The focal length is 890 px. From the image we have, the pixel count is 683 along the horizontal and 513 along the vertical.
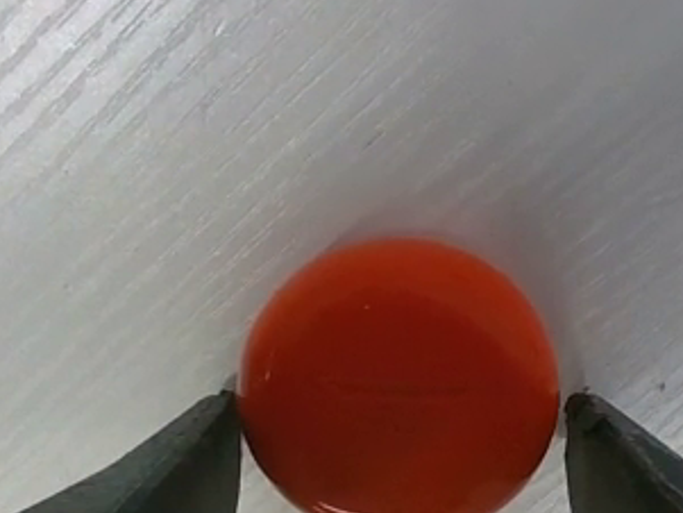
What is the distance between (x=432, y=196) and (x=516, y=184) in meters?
0.01

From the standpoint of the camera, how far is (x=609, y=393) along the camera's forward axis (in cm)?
14.5

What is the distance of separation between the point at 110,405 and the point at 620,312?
0.09 metres

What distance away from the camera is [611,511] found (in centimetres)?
11.2

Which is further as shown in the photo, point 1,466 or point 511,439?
point 1,466

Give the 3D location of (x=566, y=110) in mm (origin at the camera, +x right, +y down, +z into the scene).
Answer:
(34, -22, 132)

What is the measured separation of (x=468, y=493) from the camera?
5.10 inches

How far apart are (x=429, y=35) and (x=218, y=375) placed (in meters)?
0.07

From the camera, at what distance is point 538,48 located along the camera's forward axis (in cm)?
13.0

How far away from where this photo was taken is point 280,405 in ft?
0.42

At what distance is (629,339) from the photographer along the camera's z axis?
0.14m

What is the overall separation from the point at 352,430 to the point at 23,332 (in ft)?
0.19

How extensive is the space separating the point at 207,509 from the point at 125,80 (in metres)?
0.06

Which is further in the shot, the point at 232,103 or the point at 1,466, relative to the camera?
the point at 1,466

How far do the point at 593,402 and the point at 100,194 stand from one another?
83 mm

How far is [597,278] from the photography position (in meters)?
0.14

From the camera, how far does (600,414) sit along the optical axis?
0.13 meters

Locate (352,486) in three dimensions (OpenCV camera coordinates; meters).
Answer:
(0.002, 0.034, 0.131)

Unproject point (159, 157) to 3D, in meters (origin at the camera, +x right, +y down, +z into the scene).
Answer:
(-0.027, -0.015, 0.139)

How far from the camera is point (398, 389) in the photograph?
0.415ft

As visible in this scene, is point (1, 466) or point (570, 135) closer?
point (570, 135)
